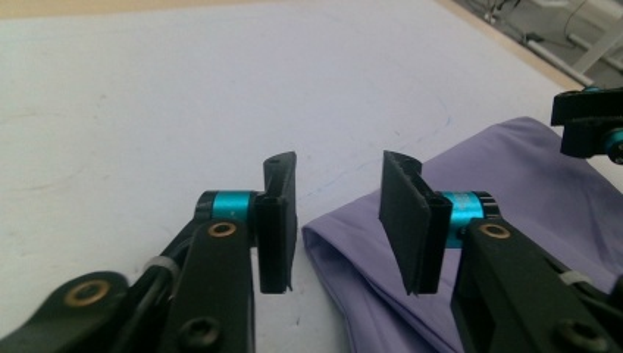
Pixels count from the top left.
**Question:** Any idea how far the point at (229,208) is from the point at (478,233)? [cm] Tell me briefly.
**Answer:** Straight line: 5.9 cm.

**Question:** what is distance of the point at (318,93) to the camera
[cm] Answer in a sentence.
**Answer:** Its depth is about 23.9 cm.

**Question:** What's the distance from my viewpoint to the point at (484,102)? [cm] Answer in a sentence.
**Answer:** The point at (484,102) sits about 29.6 cm away.

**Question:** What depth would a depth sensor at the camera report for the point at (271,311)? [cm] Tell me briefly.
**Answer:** Somewhere near 13.5 cm.

